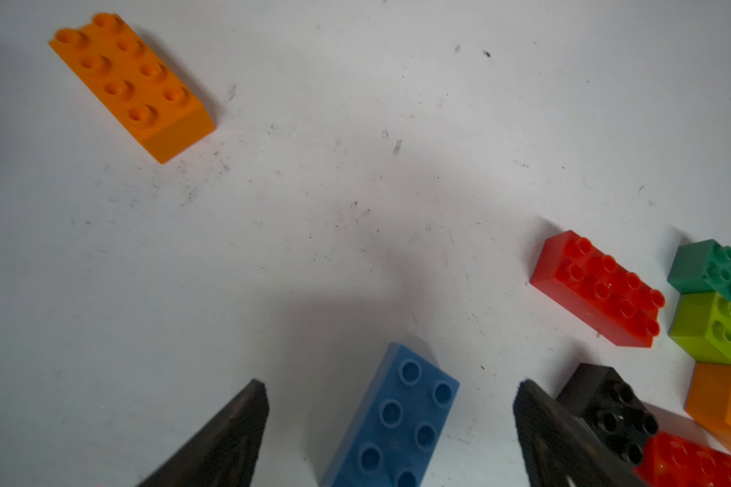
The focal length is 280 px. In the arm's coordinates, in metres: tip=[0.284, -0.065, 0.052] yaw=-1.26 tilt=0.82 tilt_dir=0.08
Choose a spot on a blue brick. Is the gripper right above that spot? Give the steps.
Blue brick: pixel (381, 460)
Spot straight below the gripper: (376, 383)
Offset right in the picture ≈ 0.002 m
Offset up in the picture ≈ -0.024 m
Picture right, in the arm's axes = (cos(yaw), sin(yaw)) = (cos(-1.26), sin(-1.26)) = (0.306, -0.952)
Picture up, in the arm's axes = (-sin(yaw), cos(yaw)) = (0.952, 0.306)
Move = offset right * picture right + offset up * picture up = 0.002 * (0.306, -0.952) + (-0.024) * (0.952, 0.306) = (-0.022, -0.009) m
New position = tip + move = (0.284, -0.065) + (-0.022, -0.009) = (0.262, -0.074) m
Distance to move = sqrt((-0.022)^2 + (-0.009)^2) = 0.024 m
Lined up (within 0.02 m)? 0.024 >= 0.02, so no
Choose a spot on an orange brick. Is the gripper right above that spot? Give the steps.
Orange brick: pixel (118, 67)
Spot straight below the gripper: (376, 383)
Offset right in the picture ≈ -0.121 m
Offset up in the picture ≈ 0.126 m
Picture right, in the arm's axes = (cos(yaw), sin(yaw)) = (cos(-1.26), sin(-1.26)) = (0.306, -0.952)
Picture up, in the arm's axes = (-sin(yaw), cos(yaw)) = (0.952, 0.306)
Move = offset right * picture right + offset up * picture up = -0.121 * (0.306, -0.952) + 0.126 * (0.952, 0.306) = (0.083, 0.154) m
New position = tip + move = (0.284, -0.065) + (0.083, 0.154) = (0.367, 0.089) m
Distance to move = sqrt(0.083^2 + 0.154^2) = 0.175 m
Lined up (within 0.02 m)? 0.175 >= 0.02, so no
